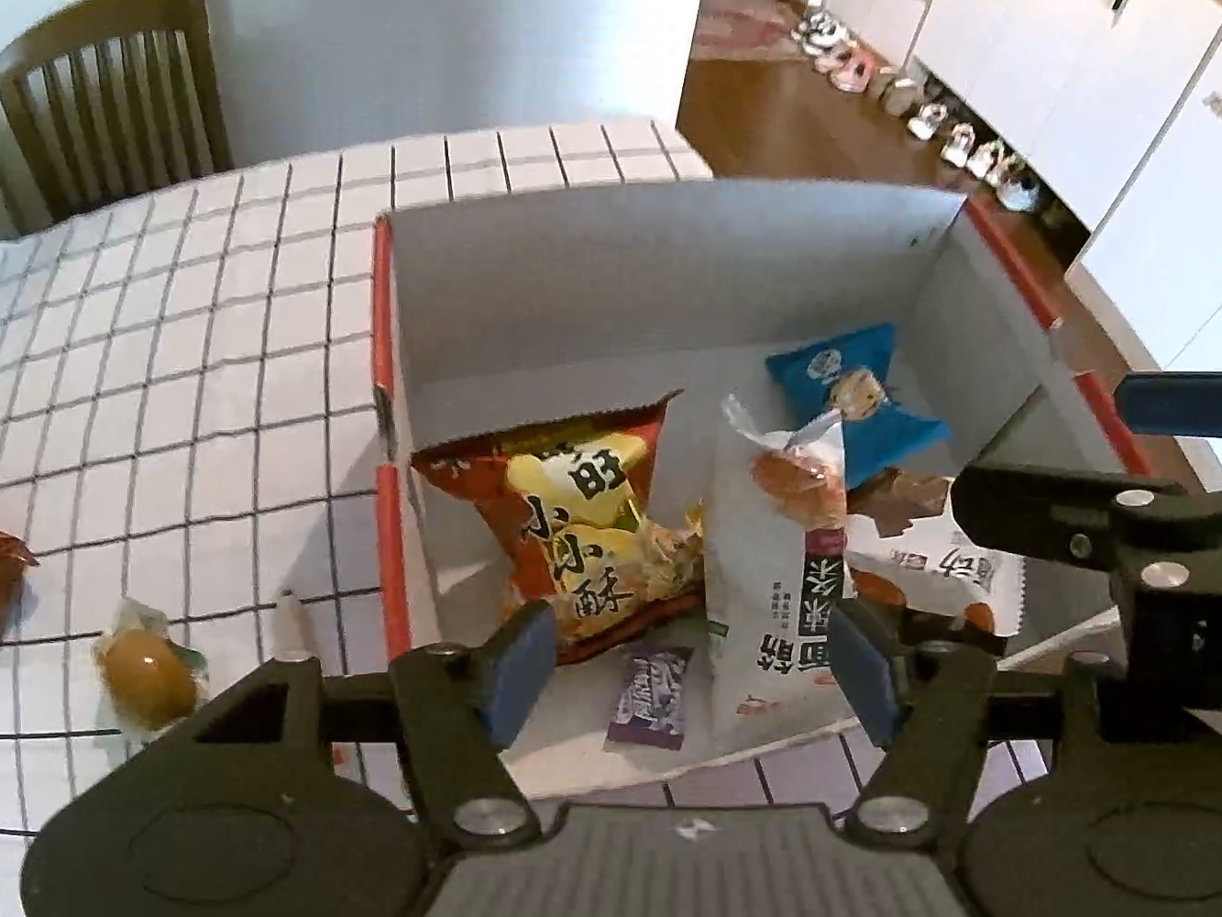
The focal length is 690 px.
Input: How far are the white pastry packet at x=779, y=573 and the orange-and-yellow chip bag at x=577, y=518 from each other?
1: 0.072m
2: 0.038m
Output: 1
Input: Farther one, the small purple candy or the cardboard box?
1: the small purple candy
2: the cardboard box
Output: 2
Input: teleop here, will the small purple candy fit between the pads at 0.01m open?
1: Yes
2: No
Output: 2
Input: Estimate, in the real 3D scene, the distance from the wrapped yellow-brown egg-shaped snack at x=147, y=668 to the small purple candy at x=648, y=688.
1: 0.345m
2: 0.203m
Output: 2
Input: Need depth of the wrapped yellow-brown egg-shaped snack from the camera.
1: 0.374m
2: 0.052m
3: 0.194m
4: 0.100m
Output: 3
